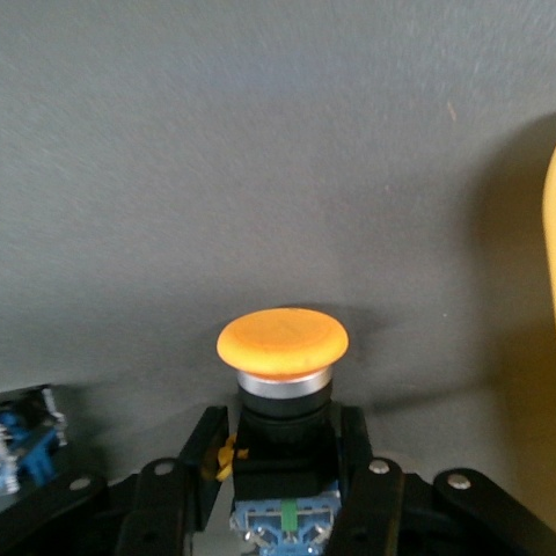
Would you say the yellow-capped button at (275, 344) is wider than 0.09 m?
no
